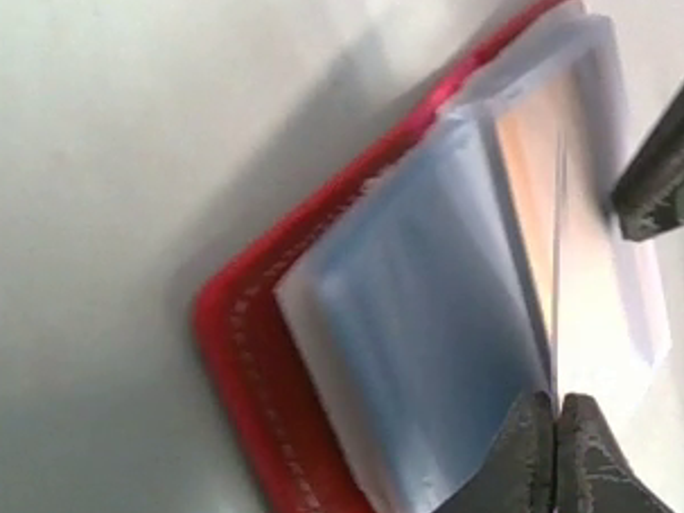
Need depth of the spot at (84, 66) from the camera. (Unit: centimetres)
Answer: 11.6 cm
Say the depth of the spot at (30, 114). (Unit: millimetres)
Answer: 109 mm
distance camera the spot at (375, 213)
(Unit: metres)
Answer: 0.146 m
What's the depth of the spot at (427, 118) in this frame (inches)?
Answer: 7.0 in
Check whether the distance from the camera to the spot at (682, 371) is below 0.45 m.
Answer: Yes
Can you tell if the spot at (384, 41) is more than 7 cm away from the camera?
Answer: Yes
